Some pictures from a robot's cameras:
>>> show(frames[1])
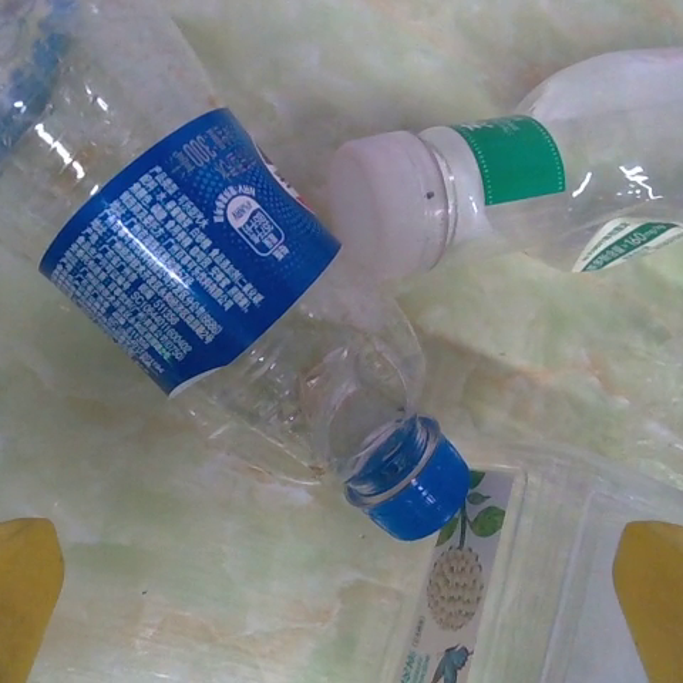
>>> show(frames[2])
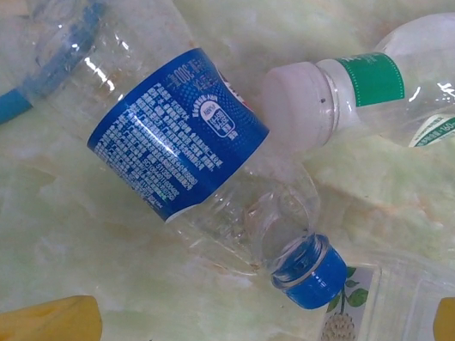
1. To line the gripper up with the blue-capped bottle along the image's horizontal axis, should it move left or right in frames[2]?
Left.
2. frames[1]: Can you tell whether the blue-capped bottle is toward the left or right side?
Left.
